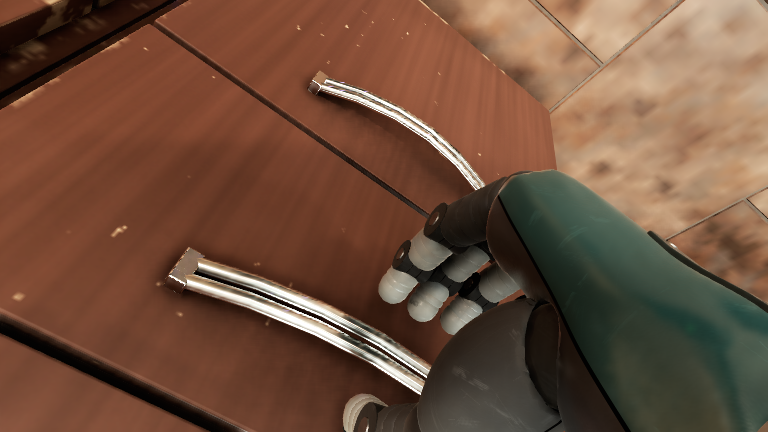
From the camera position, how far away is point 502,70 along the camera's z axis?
61.1 centimetres

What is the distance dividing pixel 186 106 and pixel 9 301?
12.4 cm

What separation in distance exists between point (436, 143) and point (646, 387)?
0.256m

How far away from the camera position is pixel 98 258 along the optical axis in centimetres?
17.0

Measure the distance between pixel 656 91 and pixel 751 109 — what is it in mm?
118

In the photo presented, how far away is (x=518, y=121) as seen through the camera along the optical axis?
0.505 meters

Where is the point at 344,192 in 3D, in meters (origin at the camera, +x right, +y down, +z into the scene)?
(-0.023, -0.014, 0.271)

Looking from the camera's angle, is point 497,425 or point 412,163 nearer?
point 497,425

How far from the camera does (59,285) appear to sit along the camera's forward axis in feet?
0.518

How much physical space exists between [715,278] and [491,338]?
0.043m

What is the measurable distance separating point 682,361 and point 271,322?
0.530 ft

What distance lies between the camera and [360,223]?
264 millimetres

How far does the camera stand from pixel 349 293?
0.758ft

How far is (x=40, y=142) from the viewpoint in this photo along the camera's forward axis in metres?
0.181

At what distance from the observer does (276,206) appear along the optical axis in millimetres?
234

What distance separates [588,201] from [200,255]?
14.6 centimetres

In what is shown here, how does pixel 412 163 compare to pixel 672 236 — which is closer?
pixel 412 163

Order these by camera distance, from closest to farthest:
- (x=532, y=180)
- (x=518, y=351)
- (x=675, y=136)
(x=518, y=351)
(x=532, y=180)
(x=675, y=136)

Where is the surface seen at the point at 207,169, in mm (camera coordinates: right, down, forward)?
(-86, -23, 222)

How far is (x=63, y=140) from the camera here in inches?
7.37

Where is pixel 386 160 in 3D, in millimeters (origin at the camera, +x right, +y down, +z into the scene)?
(2, -38, 315)

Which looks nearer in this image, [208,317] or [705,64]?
[208,317]

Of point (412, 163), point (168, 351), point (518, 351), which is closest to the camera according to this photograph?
point (518, 351)
